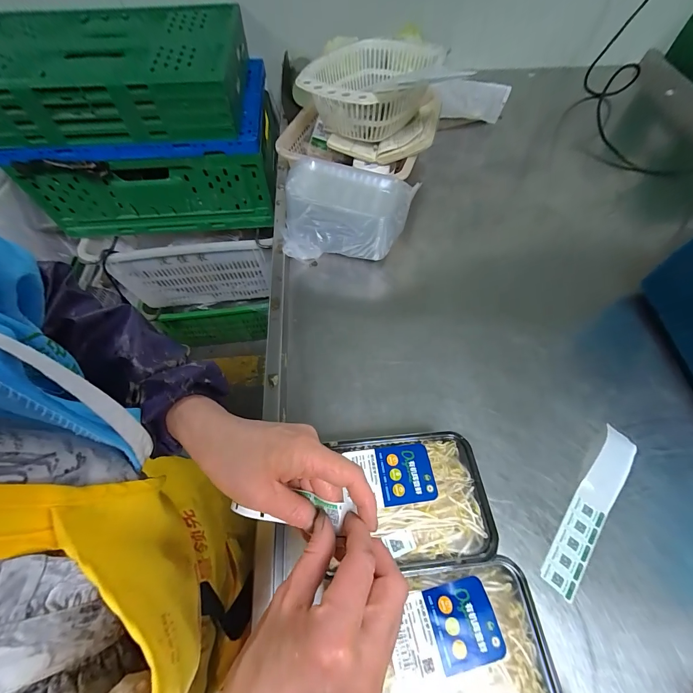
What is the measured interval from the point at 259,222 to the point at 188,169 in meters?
0.198

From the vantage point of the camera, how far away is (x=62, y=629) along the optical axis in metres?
0.155

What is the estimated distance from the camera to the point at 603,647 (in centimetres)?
33.1

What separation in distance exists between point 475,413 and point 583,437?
146 mm

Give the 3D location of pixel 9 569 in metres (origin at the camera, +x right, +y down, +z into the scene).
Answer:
(-0.148, 0.098, 0.139)

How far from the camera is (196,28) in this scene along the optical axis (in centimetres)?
67.9

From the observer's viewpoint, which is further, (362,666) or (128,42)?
(128,42)

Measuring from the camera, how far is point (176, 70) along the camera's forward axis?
0.600 m

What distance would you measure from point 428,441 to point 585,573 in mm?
233

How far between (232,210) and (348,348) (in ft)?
1.878

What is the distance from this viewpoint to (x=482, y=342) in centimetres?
50.0

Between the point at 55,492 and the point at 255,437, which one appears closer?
the point at 55,492

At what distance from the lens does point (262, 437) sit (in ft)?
0.728

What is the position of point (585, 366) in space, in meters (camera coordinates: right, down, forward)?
(0.355, 0.030, 0.470)

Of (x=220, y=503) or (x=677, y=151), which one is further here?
(x=677, y=151)

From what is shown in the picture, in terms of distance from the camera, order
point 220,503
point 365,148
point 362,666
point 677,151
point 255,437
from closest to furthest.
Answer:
point 362,666 → point 255,437 → point 220,503 → point 365,148 → point 677,151

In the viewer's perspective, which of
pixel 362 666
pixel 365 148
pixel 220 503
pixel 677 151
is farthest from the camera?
pixel 677 151

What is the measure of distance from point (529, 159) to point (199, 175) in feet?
2.725

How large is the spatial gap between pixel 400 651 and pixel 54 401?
1.064 feet

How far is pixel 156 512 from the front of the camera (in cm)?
22.3

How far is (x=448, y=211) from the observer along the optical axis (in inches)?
24.87

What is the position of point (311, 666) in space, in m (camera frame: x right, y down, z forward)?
(-0.017, 0.152, 0.150)

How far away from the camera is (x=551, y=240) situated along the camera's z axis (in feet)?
2.077
